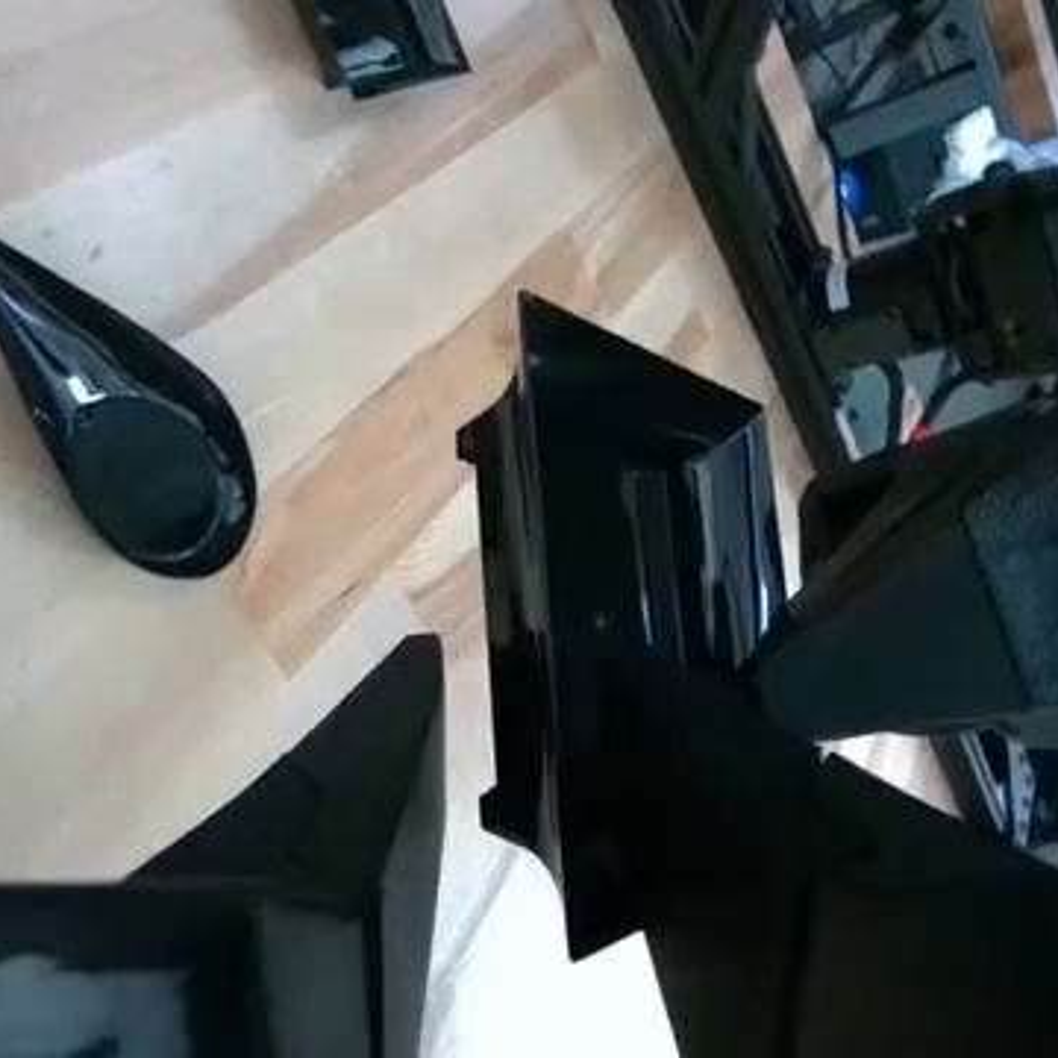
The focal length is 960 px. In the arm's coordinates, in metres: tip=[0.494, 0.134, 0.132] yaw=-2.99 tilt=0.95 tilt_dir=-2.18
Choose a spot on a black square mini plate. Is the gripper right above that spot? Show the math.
Black square mini plate: pixel (624, 601)
Where the gripper would land: (544, 685)
Offset right in the image ≈ 0.008 m
Offset up in the image ≈ 0.010 m
Image right, in the arm's axes = (cos(yaw), sin(yaw)) = (cos(-2.99), sin(-2.99)) = (-0.989, -0.151)
Image up, in the arm's axes = (-sin(yaw), cos(yaw)) = (0.151, -0.989)
Move = offset right * image right + offset up * image up = 0.008 * (-0.989, -0.151) + 0.010 * (0.151, -0.989) = (-0.006, -0.011) m
Goal = tip + move = (0.494, 0.134) + (-0.006, -0.011) = (0.488, 0.123) m
Length of the move = sqrt((-0.006)^2 + (-0.011)^2) = 0.013 m
Lined up (within 0.02 m)? 0.013 < 0.02, so yes
